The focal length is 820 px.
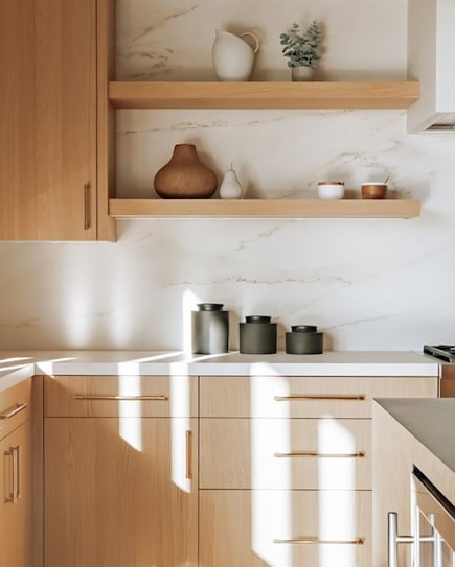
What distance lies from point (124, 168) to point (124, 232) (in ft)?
0.87

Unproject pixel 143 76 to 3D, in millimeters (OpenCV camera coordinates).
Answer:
(-344, -850, 3412)

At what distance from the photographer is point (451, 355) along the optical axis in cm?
296

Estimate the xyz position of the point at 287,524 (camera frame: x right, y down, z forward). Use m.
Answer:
(0.21, 0.86, 2.91)

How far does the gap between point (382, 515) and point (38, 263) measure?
7.20 feet

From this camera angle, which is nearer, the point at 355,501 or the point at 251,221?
the point at 355,501

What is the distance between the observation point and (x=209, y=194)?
10.7 feet

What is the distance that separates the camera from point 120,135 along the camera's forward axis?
3.43 meters

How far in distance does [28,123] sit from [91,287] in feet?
2.37

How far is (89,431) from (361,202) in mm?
1331

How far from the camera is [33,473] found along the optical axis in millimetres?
2880

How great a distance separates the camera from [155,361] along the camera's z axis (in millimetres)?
2932

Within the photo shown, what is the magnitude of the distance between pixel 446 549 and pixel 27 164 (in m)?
2.35

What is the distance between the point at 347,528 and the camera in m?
2.91

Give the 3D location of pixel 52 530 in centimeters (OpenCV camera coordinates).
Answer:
(-62, 88, 288)

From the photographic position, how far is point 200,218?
3.41m

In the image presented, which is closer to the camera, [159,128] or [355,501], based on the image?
[355,501]

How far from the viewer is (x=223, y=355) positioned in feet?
10.4

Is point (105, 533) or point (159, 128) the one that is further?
point (159, 128)

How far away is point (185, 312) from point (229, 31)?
1.17 meters

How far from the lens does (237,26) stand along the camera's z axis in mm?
3428
